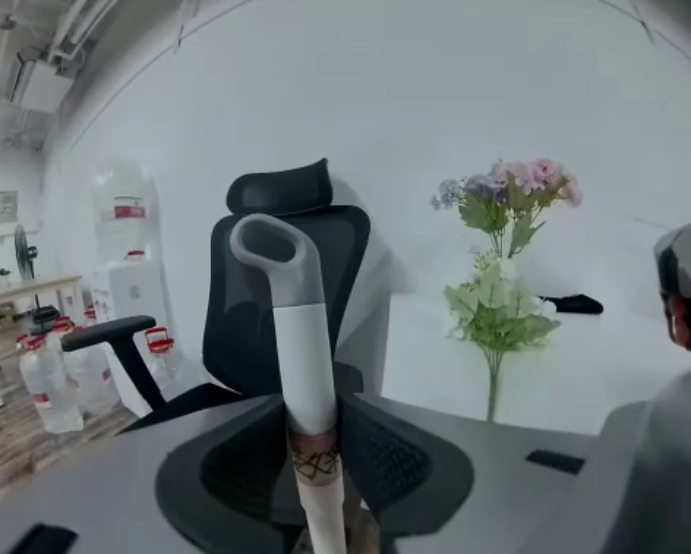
If you measured from the camera, would point (340, 415) or point (163, 280) be closer?
point (340, 415)
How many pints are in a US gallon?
8 pints
Point (234, 172) or the spot at pixel (230, 308): which one is farther away from the camera?
point (234, 172)
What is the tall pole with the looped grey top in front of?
It is in front of a black office chair.
I'm trying to figure out if point (495, 333) or point (277, 378) is closer to the camera. Which?
point (495, 333)
Please tell me the depth of point (472, 109) as seen from the camera. [cm] A rough figure will do.
~55 cm
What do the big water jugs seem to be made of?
Clear plastic
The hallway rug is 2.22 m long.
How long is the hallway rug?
2.22 m
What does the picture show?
A wide-angle view of a room with a black office chair, a white and grey pole-like object, flowers against a white background and large water jugs on the left.
